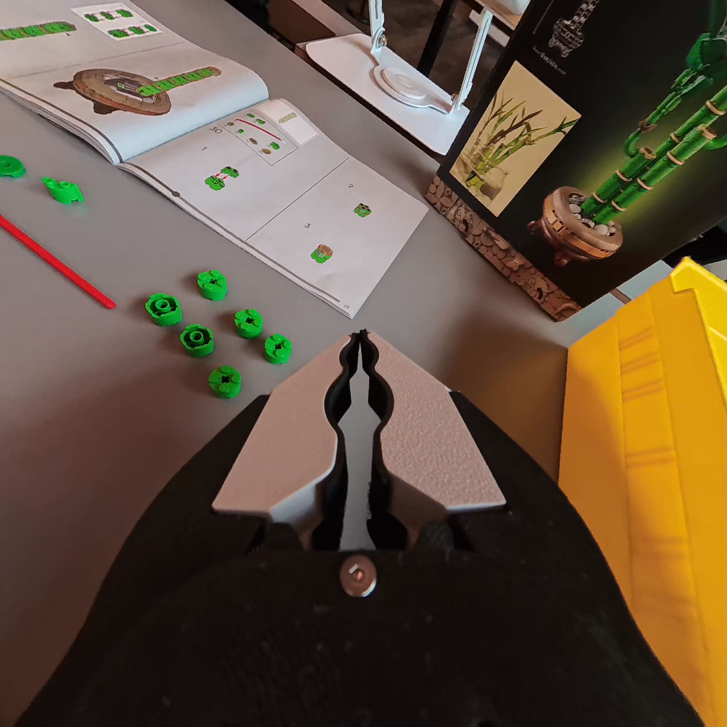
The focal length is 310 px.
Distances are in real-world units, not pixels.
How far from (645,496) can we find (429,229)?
26.0 cm

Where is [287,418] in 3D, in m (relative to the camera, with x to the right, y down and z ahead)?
(-0.022, 0.016, 0.087)

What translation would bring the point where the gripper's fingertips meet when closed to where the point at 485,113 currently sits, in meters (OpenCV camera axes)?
(0.101, -0.192, 0.097)

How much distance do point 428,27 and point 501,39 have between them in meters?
0.938

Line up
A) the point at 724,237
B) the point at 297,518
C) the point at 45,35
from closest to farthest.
the point at 297,518
the point at 45,35
the point at 724,237

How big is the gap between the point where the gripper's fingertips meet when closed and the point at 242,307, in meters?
0.092

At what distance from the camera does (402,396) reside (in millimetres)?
95

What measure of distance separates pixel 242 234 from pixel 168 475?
16.6 cm

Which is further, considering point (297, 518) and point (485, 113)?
point (485, 113)

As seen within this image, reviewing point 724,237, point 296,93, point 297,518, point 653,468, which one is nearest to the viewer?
point 297,518

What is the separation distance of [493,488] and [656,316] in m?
0.231

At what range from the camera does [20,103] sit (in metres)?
0.209

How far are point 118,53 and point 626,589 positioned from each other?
511 millimetres

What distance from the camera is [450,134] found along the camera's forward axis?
1.304 ft

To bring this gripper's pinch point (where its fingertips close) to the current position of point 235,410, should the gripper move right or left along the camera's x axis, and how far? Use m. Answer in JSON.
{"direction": "left", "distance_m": 0.069}

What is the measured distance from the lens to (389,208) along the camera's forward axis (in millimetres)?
294

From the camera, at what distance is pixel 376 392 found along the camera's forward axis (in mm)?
104

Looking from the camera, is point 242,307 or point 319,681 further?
point 242,307

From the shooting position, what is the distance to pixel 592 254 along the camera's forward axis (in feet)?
0.829

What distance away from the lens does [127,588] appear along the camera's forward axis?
0.052m

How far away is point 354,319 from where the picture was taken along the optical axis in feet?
0.733

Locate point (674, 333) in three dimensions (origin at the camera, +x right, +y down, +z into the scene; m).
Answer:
(0.194, -0.018, 0.190)

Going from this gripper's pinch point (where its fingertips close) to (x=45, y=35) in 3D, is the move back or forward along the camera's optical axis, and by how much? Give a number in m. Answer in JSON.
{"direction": "forward", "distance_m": 0.088}

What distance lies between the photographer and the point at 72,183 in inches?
7.31

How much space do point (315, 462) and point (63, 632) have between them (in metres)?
0.134

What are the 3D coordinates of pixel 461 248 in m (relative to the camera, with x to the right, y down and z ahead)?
(0.098, -0.115, 0.305)

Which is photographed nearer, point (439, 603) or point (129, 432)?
point (439, 603)
